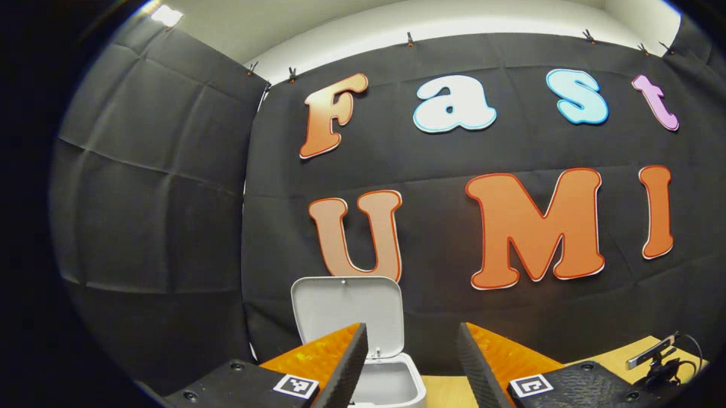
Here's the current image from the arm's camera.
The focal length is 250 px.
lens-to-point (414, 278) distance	621 mm
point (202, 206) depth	720 mm
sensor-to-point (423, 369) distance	581 mm
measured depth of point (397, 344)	412 mm
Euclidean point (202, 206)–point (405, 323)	789 mm
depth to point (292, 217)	835 mm
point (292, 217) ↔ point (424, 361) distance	696 mm
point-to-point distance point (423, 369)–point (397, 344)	334 mm
